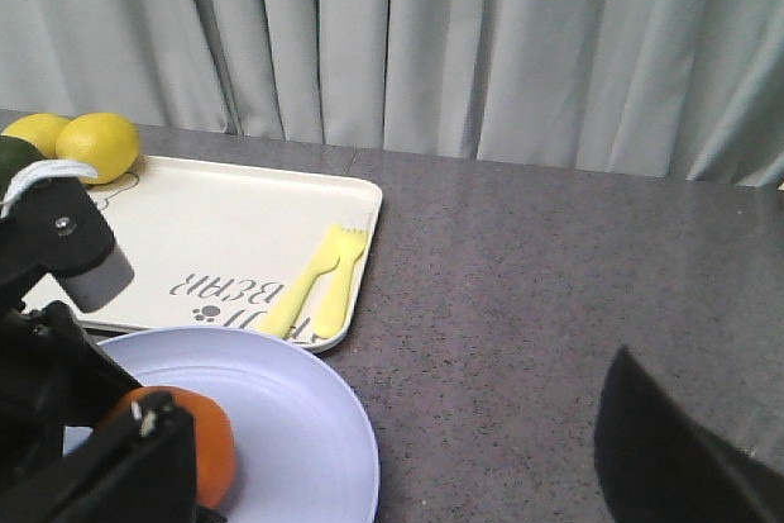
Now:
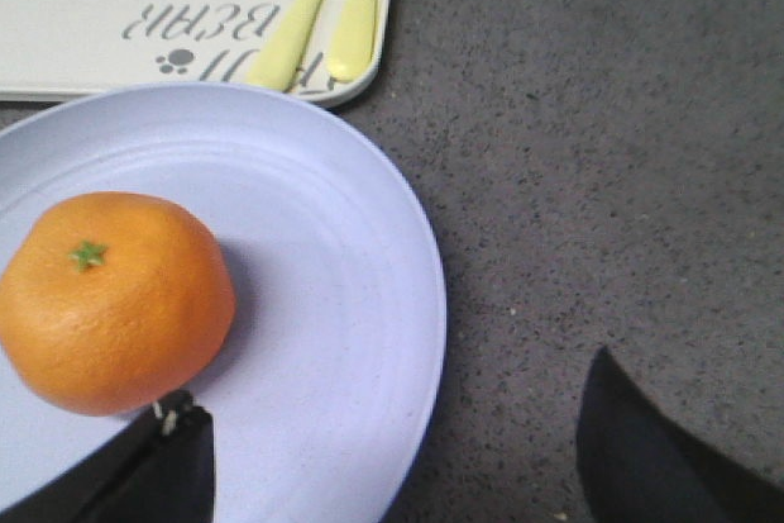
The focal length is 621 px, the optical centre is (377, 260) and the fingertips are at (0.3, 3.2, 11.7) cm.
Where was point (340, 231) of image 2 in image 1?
[311, 435]
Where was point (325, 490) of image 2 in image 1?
out of view
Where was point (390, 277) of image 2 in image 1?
[343, 470]
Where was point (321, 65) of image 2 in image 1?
[308, 326]
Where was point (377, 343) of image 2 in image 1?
[329, 512]
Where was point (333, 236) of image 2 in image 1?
[306, 438]
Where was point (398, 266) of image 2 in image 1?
[349, 462]
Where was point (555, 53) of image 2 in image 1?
[465, 336]
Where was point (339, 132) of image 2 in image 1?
[319, 367]
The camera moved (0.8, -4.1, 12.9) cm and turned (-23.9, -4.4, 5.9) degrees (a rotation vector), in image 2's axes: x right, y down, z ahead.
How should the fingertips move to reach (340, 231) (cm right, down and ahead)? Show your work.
Same point in image 1: (311, 435)
Lens distortion: small
Without the rotation = (311, 435) rotated by (23.9, 4.4, -5.9) degrees = (365, 174)
Shift in y = 174 − 231 = -57 px
Pixels from centre = 174 − 260 = -86 px
Depth = (focal length × move down − pixels from centre × move ahead) / shift = (621 × (-4.1) − (-86) × 12.9) / (-57) = (-2546.1 − (-1109.4)) / (-57) = -1436.7 / (-57) = 25.2 cm
Right of the camera = (x − centre x) × depth / focal length = (340 − 377) × 25.2 / 621 = -1.5 cm
Down from the camera = (y − centre y) × depth / focal length = (231 − 260) × 25.2 / 621 = -1.2 cm
From the fingertips = (right, down, depth) − fingertips = (-1.5, -1.2, 25.2) − (0.3, 3.2, 11.7) = (-1.8, -4.4, 13.5) cm
Is that point where the fingertips would close? no
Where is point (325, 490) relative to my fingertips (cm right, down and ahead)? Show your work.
Same point in image 1: out of view, so can't triangulate
Estimated depth ≈ 19.7 cm
Right of the camera = (x − centre x) × depth / focal length = (325 − 377) × 19.7 / 621 = -1.6 cm
Down from the camera = (y − centre y) × depth / focal length = (490 − 260) × 19.7 / 621 = 7.3 cm
From the fingertips = (right, down, depth) − fingertips = (-1.6, 7.3, 19.7) − (0.3, 3.2, 11.7) = (-1.9, 4.1, 8.0) cm
Is that point where the fingertips would close? no
